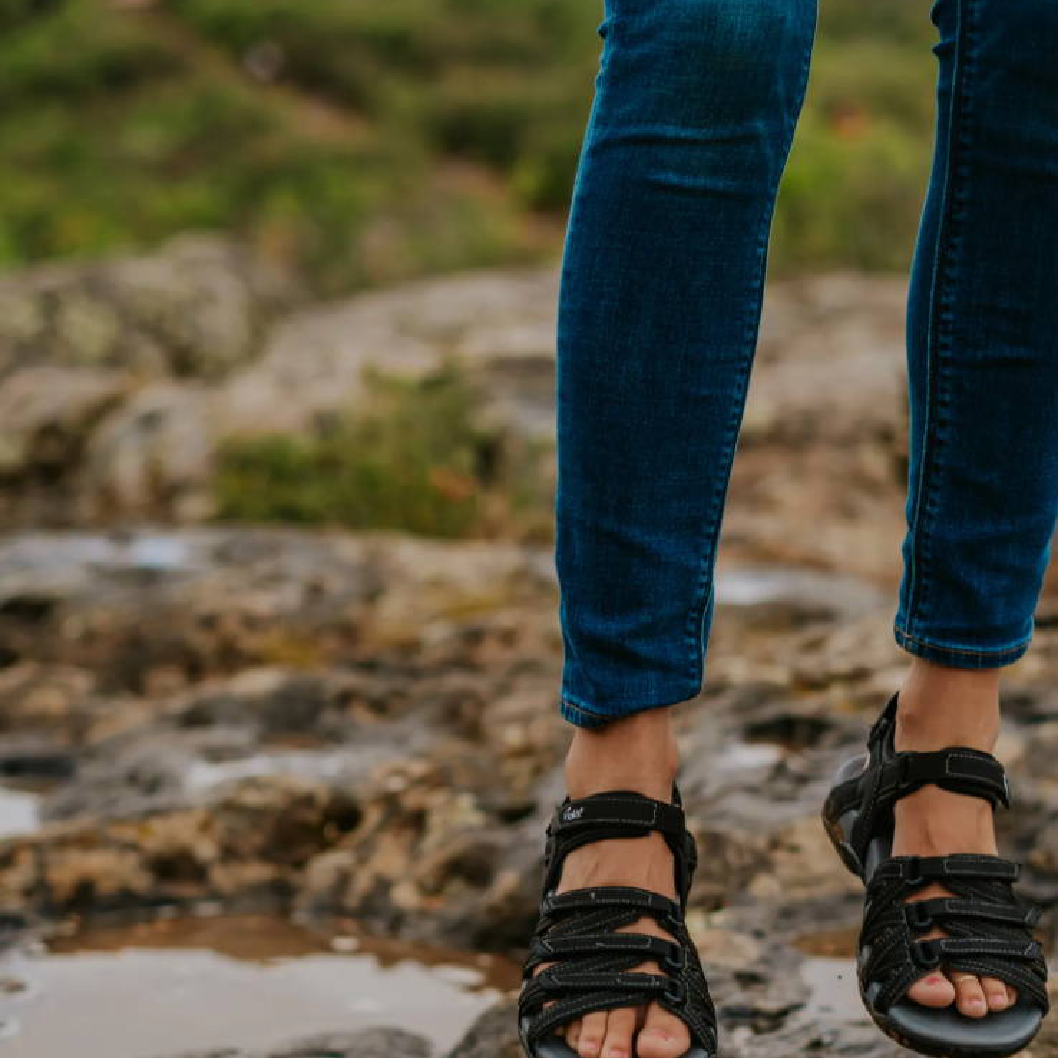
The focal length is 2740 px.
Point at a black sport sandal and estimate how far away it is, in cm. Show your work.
Location: (954, 913)
Edges: (880, 713), (982, 1057)
Apparent size = sqrt((982 - 880)^2 + (1057 - 713)^2) = 359 px
Real size ≈ 19.6 cm
Distance from the camera = focal length * real size / apparent size = 2740 * 19.6 / 359 = 149.6 cm
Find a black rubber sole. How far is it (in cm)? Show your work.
Location: (918, 1014)
Edges: (823, 804), (975, 1054)
Apparent size = sqrt((975 - 823)^2 + (1054 - 804)^2) = 293 px
Real size ≈ 15.5 cm
Distance from the camera = focal length * real size / apparent size = 2740 * 15.5 / 293 = 144.9 cm
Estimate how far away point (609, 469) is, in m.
1.429
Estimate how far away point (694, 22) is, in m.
1.346
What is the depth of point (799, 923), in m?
1.938
